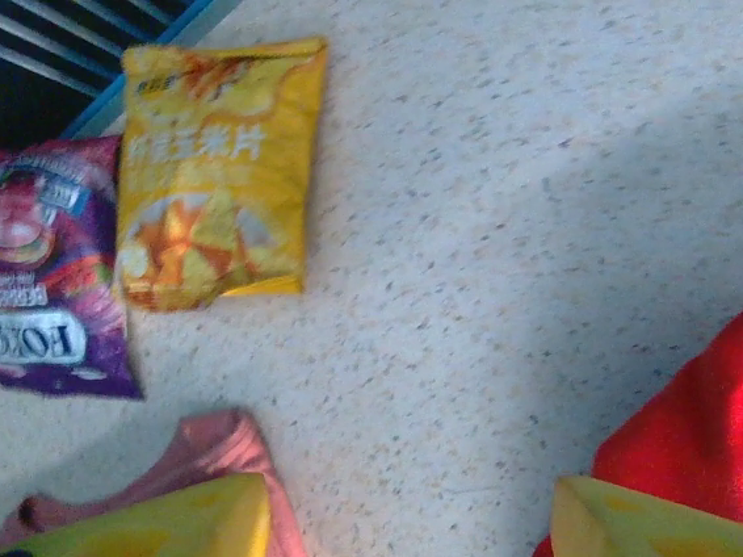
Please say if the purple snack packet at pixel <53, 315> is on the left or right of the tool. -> Left
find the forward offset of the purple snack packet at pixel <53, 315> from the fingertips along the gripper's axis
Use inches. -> 7.8 inches
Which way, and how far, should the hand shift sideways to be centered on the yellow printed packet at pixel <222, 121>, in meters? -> Left by 0.092 meters
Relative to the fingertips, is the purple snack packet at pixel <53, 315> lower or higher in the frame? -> Higher
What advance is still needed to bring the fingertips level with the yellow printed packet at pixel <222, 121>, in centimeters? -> 19.4 centimeters
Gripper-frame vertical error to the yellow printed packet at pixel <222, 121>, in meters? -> Up by 0.044 meters
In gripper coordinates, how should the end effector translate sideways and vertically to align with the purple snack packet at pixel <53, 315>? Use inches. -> Left by 8.4 inches, down by 2.6 inches
